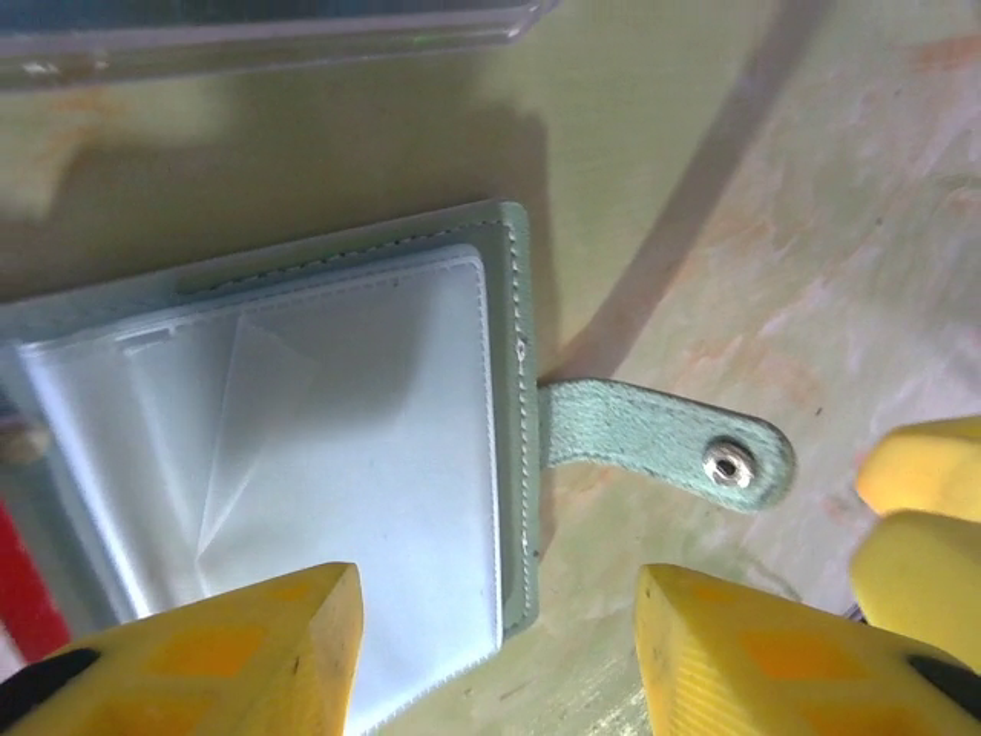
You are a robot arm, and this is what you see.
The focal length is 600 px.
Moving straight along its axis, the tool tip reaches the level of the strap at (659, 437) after 33 millimetres.
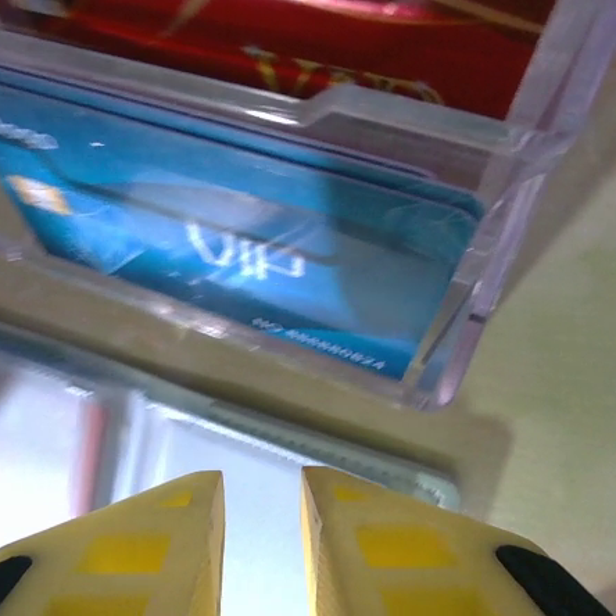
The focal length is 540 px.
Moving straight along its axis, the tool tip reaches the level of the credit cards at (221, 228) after 14 millimetres.
